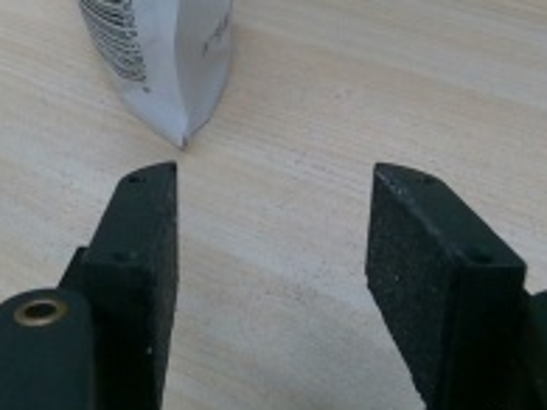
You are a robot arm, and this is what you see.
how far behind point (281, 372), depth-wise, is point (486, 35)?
Roughly 6.5 centimetres
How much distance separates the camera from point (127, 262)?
Roughly 7.3 centimetres
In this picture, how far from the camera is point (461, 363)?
Roughly 7.8 centimetres
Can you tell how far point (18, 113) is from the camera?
Roughly 18.1 centimetres
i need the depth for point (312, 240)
Roughly 15.5 centimetres
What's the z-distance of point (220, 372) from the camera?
Roughly 13.5 centimetres
